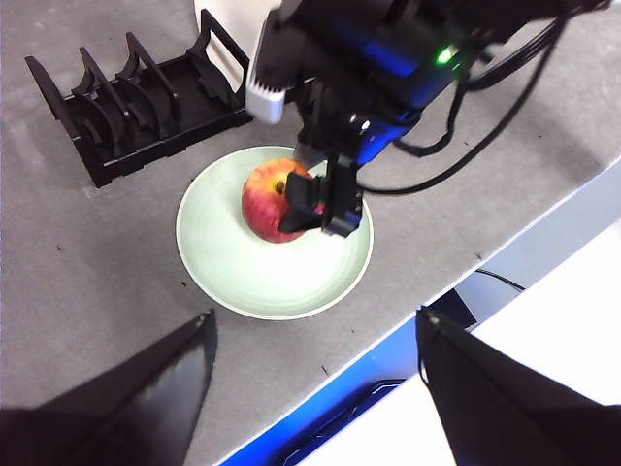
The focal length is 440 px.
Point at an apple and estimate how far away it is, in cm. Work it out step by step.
Pixel: (273, 198)
Edge pixels: (268, 240), (278, 158)
Apparent span = √((278 - 268)² + (240 - 158)²) = 83 px
Physical span ≈ 8.0 cm
Distance from the camera = focal length · physical span / apparent span = 440 · 8.0 / 83 = 42.4 cm
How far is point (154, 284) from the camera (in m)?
0.428
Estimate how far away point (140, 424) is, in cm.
8.5
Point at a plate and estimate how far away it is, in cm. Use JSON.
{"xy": [251, 282], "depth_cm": 43.6}
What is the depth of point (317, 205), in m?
0.355
